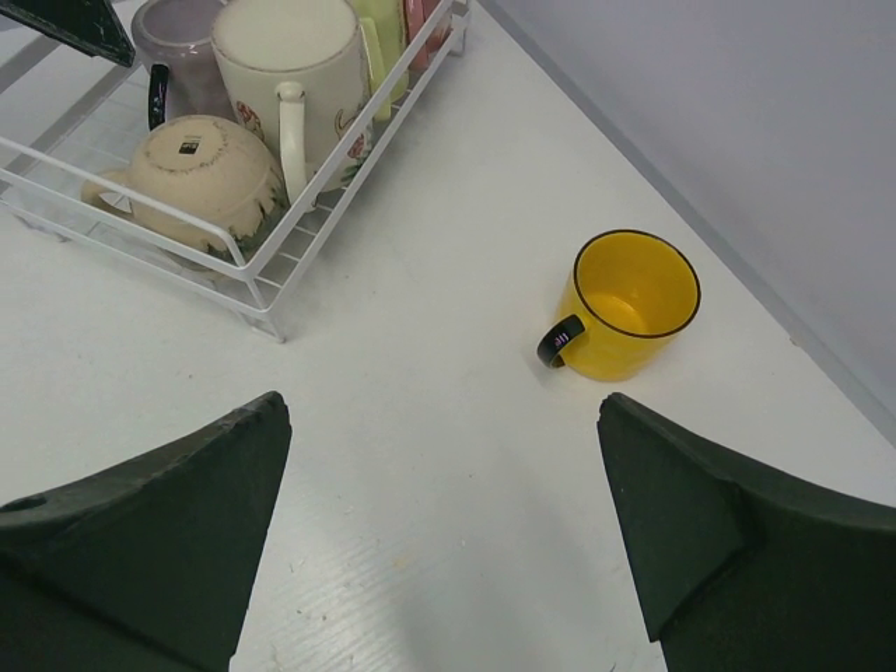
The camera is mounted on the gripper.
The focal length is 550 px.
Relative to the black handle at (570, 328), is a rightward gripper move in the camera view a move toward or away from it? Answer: Toward
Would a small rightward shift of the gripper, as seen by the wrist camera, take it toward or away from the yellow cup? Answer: Toward
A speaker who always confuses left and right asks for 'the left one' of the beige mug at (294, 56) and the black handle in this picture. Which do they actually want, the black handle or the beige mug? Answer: The black handle
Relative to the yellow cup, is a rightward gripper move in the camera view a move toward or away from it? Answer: Toward
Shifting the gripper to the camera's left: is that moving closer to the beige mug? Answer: Yes
